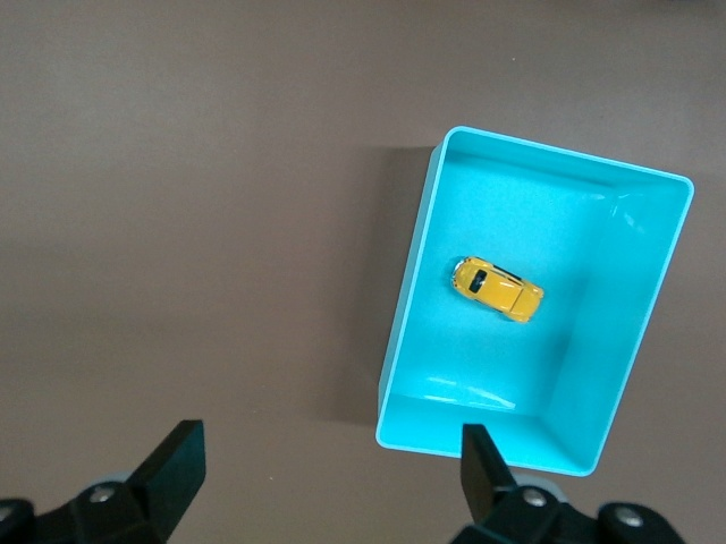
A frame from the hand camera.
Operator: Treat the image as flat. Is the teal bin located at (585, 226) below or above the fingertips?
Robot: The teal bin located at (585, 226) appears above the fingertips in the image.
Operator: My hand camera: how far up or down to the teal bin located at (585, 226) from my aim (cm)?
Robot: Just 7.5 centimeters up.
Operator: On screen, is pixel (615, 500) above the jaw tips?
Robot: No.
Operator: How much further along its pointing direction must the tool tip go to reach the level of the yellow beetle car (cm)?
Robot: It's 32.0 centimeters.
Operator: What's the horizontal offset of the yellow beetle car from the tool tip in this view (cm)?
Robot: 13.9 centimeters to the right to line up with the yellow beetle car.
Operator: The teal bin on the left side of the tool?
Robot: No.
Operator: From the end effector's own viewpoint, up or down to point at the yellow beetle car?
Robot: Camera frame says up.
